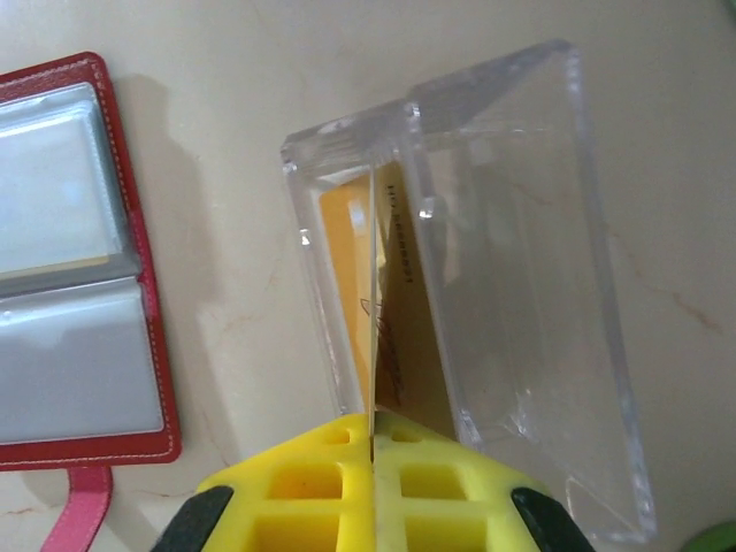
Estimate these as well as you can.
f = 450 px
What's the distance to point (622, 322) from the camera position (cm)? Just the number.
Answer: 14.6
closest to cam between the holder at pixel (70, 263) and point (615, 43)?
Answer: point (615, 43)
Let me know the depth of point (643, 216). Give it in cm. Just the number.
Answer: 14.1
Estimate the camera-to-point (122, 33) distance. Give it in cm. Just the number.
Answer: 16.6
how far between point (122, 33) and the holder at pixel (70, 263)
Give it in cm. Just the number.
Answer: 8.8
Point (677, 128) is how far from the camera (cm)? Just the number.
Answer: 13.6
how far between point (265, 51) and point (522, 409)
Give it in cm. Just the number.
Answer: 15.0
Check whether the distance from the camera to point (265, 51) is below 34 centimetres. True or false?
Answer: True.
